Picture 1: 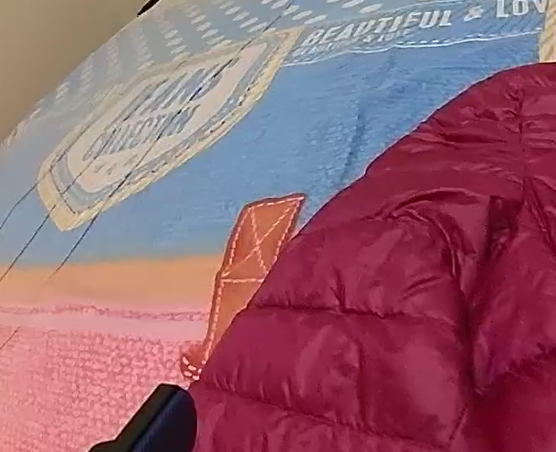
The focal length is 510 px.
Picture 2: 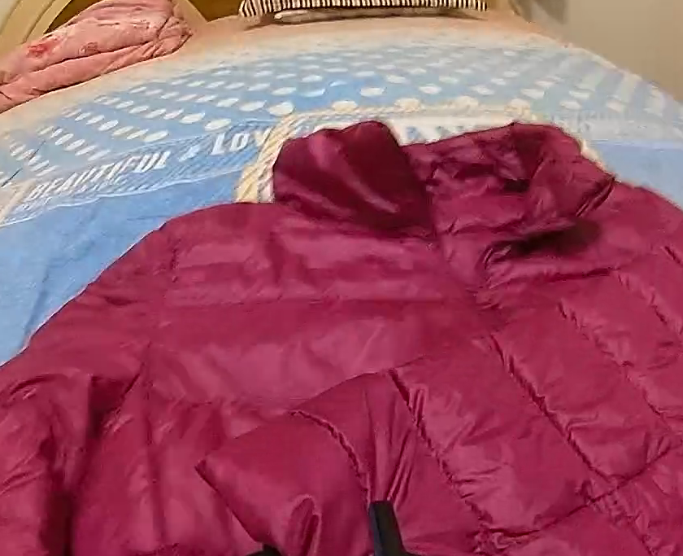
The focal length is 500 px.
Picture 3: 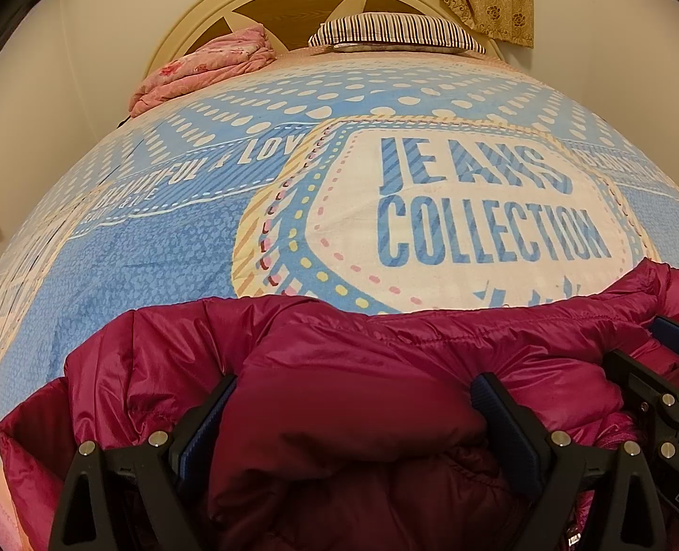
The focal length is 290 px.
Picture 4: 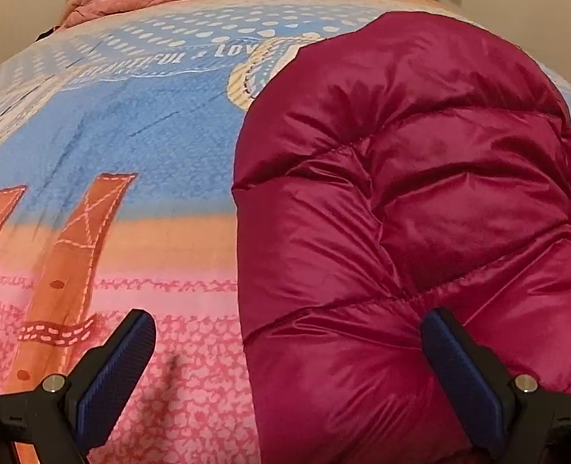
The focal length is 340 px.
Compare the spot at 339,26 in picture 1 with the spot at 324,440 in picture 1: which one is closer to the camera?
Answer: spot at 324,440 in picture 1
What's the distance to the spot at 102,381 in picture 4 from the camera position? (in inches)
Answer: 2.8
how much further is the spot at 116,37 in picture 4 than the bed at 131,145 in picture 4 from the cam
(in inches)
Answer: 12.6
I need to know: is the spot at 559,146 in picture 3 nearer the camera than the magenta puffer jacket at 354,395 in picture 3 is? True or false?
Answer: false
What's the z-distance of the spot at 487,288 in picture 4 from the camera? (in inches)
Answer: 3.9
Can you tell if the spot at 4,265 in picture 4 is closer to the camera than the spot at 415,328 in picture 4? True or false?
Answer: false
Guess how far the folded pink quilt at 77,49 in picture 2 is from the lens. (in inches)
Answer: 41.0
